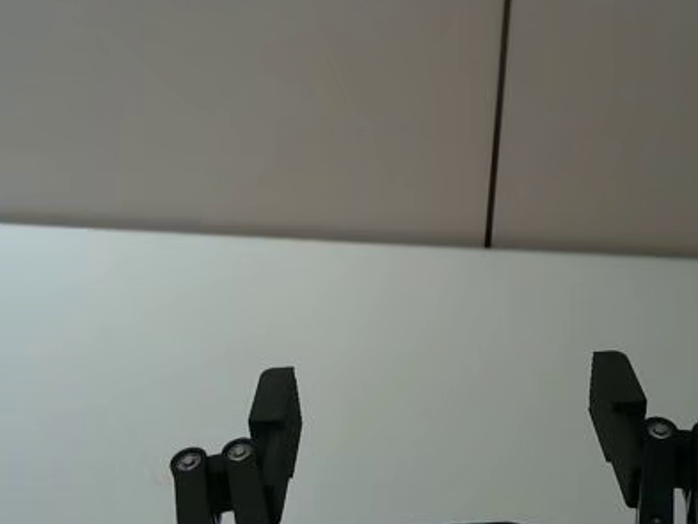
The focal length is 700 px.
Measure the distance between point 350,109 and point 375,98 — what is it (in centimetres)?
1.7

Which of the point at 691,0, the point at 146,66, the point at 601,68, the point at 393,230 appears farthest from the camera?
the point at 393,230

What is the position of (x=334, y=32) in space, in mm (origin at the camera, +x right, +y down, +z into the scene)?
(-8, -126, 378)

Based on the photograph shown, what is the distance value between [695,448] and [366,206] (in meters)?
0.326

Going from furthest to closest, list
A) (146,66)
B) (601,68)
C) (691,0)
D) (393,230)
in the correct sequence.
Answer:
(393,230)
(146,66)
(601,68)
(691,0)

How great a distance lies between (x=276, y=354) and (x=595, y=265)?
0.205m

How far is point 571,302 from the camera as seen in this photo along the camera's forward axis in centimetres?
41.3

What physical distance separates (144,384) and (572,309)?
24.4 centimetres

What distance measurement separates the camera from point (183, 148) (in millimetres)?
447

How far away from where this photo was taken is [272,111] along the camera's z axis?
41.8cm

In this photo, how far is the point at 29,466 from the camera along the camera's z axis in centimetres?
36.0

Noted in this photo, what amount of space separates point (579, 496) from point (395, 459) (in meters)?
0.089

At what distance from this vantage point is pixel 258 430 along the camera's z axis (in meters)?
0.165

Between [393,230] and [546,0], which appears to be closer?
[546,0]

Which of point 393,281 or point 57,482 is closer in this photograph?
point 57,482

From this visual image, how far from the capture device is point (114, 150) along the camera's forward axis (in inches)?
18.00

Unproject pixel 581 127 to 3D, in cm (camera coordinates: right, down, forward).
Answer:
(13.4, -7.8, 38.8)

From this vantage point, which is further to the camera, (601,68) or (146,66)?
(146,66)

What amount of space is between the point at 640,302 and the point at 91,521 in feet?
1.023

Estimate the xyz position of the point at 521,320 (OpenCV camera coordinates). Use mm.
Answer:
(101, 34, 407)

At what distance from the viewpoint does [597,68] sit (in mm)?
363

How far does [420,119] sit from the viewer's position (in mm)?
404

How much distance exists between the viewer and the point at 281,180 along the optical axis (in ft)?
1.478
